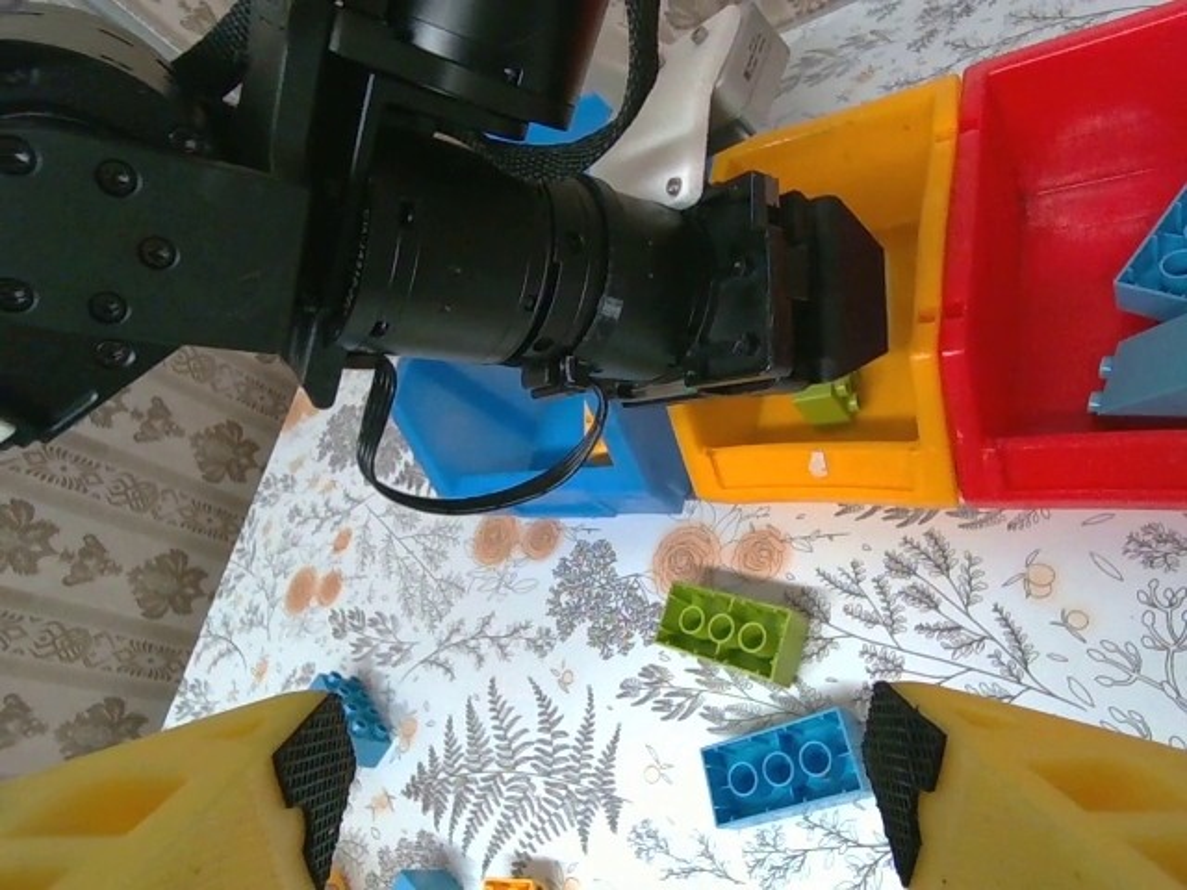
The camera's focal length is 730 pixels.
How wide is the green brick at [735, 631] from the gripper's point of view (inches)? Just the number.
Answer: 1.2
Distance from camera: which is greater, the yellow bin at [880, 156] or the blue brick at [1152, 282]?
Answer: yellow bin
Tell me how far into the scene the blue lego at [368, 733] sits, measured from the camera. [inches] Just the number.
Answer: 17.5
How long is the green brick at [735, 631] please (inches)? Just the number.
Answer: 2.6
